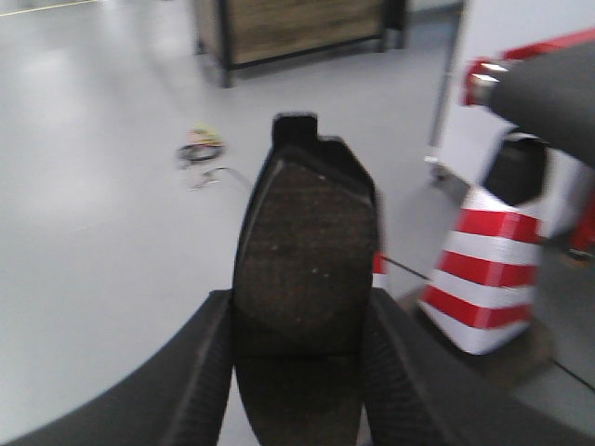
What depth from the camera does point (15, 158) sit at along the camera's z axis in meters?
2.154

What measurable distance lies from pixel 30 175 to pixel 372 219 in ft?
7.420

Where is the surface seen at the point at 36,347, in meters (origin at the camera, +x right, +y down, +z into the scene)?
(-0.750, 0.405, 1.326)

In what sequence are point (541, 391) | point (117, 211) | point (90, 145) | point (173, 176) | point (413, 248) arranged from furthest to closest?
point (90, 145), point (173, 176), point (117, 211), point (413, 248), point (541, 391)

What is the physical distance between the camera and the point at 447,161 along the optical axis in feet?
5.806

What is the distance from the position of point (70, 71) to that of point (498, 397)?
3390mm

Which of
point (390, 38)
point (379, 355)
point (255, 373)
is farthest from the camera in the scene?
point (390, 38)

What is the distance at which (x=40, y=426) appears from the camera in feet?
3.744

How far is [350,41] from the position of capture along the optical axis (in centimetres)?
290.6

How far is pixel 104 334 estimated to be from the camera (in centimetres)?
135.5

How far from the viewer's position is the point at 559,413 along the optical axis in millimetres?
1131

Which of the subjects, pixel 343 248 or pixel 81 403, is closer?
pixel 343 248

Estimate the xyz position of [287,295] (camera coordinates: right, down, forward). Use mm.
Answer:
(-3, 29, 150)

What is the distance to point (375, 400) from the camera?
0.103 m

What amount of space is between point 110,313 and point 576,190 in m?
1.452

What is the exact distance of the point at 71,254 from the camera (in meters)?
1.630

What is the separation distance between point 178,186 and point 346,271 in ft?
6.147

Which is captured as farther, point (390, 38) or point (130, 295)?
point (390, 38)

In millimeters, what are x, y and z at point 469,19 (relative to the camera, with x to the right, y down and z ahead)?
(548, -598, 1467)

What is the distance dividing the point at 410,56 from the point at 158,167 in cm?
182.6

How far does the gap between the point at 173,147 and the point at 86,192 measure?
0.455m

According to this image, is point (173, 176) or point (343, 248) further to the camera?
point (173, 176)

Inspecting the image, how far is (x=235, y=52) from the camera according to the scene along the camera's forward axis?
2632 millimetres
